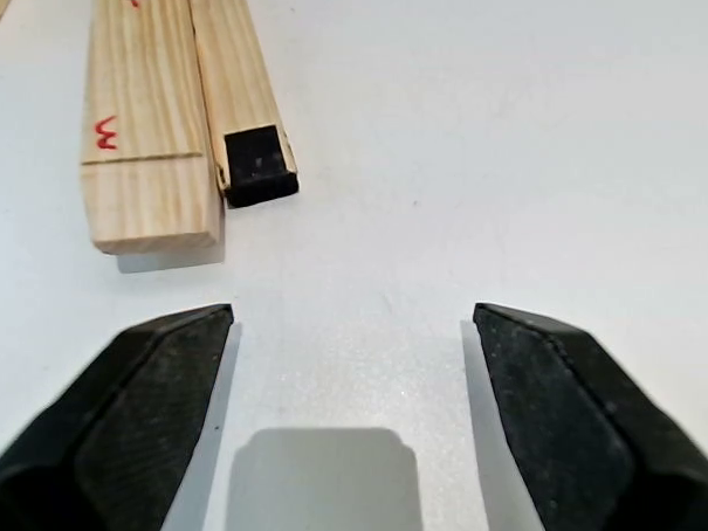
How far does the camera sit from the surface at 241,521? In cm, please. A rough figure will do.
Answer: 8 centimetres.
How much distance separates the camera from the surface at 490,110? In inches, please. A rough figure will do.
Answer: 6 inches.
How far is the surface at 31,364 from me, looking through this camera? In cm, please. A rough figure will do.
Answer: 10 centimetres.
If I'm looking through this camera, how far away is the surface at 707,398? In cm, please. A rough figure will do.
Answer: 9 centimetres.
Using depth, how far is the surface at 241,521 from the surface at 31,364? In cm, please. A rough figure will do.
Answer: 8 centimetres.
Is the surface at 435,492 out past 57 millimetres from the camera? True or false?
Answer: True.
